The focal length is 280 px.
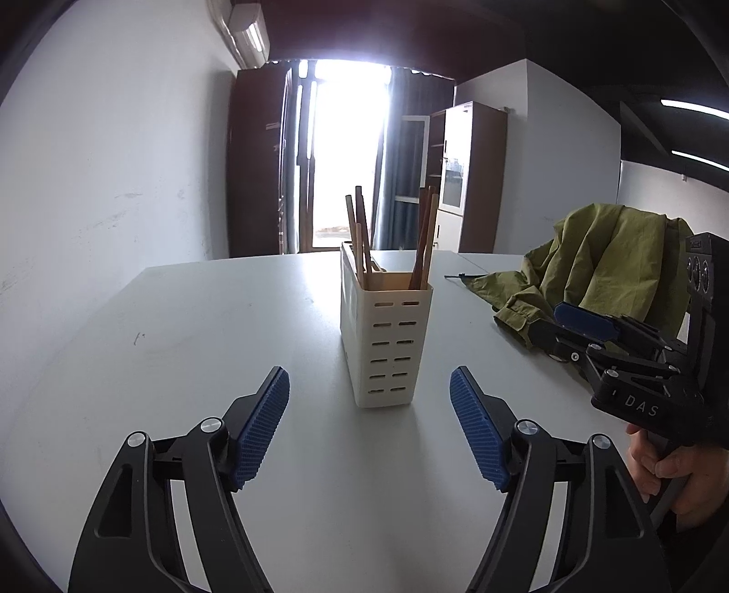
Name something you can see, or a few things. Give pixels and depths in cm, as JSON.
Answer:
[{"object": "olive green jacket", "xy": [592, 264], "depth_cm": 47.5}, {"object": "bright doorway", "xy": [346, 155], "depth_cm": 305.8}, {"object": "cream slotted utensil holder", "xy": [387, 340], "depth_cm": 29.7}, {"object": "white table", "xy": [205, 346], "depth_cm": 42.4}]

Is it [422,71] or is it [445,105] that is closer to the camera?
[422,71]

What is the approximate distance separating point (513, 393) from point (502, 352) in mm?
112

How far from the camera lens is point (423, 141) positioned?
9.213 feet

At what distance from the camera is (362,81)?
8.661ft

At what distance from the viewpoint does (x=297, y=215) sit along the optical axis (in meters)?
3.189

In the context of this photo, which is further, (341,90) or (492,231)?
(341,90)

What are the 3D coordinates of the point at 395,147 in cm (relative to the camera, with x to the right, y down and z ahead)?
(30.0, -179.4, 291.2)

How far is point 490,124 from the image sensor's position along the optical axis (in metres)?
1.962

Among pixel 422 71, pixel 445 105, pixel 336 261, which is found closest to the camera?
pixel 336 261

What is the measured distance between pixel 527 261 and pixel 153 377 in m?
0.919

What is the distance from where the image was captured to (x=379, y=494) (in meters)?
0.233

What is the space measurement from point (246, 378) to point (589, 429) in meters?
0.511

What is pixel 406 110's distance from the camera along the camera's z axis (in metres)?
2.730

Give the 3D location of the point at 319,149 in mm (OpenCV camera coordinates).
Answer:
(-599, -1828, 2983)

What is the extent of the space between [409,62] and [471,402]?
356.9cm

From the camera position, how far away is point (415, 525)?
0.199 meters

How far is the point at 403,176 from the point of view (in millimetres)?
3075
